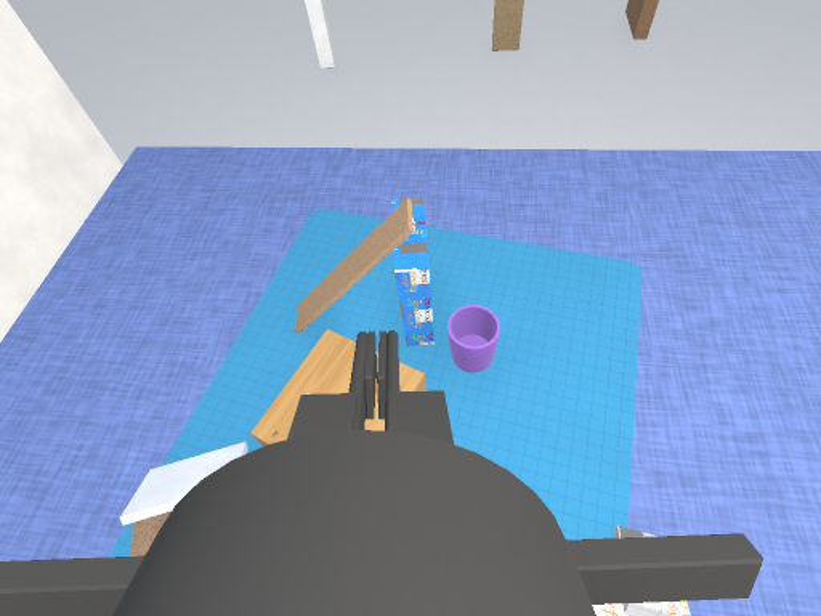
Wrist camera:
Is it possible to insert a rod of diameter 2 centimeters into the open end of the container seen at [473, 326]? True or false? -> True
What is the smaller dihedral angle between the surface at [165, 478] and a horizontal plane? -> 39 degrees
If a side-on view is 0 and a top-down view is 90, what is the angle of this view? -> 55 degrees
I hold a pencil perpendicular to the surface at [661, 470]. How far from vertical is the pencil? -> 0 degrees
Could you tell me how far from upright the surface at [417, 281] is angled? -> 0 degrees
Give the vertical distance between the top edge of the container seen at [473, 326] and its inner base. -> 5 centimeters
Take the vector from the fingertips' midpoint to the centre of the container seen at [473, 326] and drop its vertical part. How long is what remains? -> 18 centimeters
